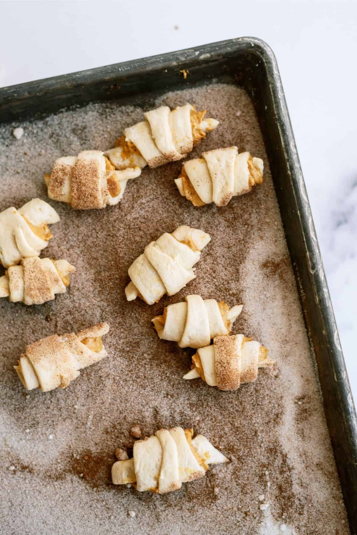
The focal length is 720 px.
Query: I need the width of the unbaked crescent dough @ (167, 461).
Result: approximately 4.6 cm
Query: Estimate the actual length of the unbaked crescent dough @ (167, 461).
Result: approximately 8.0 cm
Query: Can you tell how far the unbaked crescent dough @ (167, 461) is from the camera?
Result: approximately 52.5 cm
